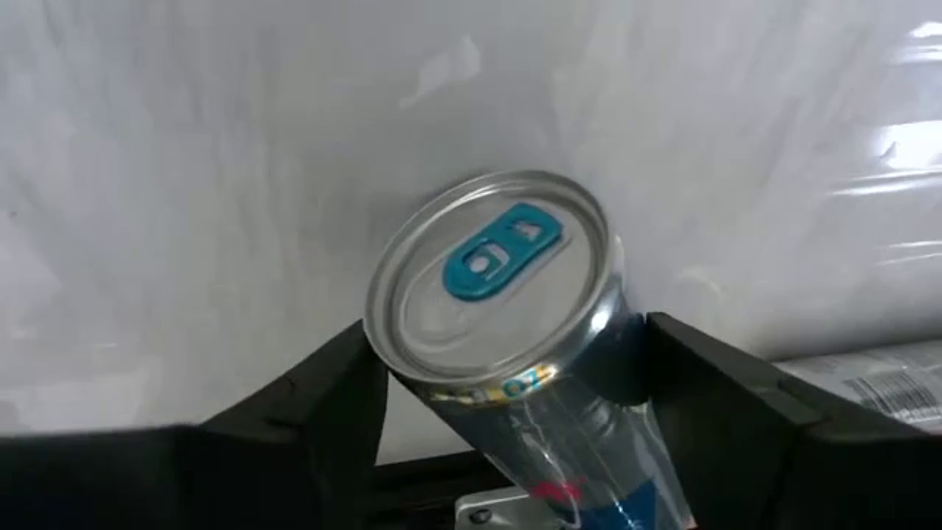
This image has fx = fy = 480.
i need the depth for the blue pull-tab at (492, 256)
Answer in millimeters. 91mm
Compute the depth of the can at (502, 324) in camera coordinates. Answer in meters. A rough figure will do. 0.08m
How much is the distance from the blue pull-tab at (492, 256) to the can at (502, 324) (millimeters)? 15mm
